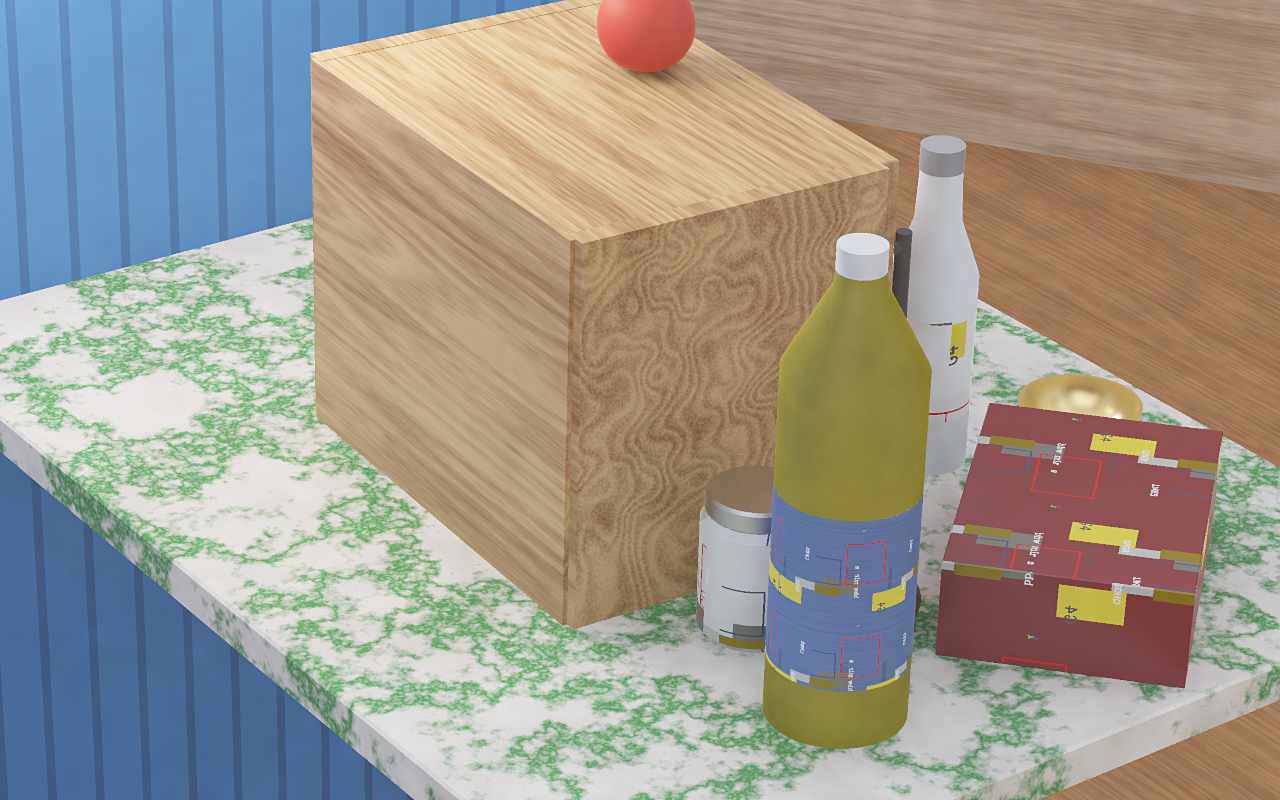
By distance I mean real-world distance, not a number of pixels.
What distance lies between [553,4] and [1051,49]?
7.804ft

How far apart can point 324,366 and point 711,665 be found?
1.324 ft

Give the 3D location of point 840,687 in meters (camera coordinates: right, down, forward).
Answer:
(0.118, 0.170, 2.209)

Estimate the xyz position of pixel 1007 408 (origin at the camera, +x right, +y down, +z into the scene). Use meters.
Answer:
(0.243, 0.006, 2.478)

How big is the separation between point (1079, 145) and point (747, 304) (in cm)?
265.3

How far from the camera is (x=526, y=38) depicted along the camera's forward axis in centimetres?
250.5

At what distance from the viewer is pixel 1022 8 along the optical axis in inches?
190.77

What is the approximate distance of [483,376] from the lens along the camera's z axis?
2.359m

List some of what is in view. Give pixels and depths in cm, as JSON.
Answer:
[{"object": "bottle", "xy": [943, 298], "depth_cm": 247.3}]

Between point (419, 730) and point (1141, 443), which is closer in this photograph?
point (419, 730)

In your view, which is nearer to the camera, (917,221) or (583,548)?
(583,548)

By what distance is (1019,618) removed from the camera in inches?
90.62

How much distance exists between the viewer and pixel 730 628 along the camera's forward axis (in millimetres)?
2312

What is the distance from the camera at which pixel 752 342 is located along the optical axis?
91.59 inches

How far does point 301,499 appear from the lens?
8.139 ft

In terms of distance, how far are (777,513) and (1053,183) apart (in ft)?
8.901

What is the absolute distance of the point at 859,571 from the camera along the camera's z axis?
7.128 ft
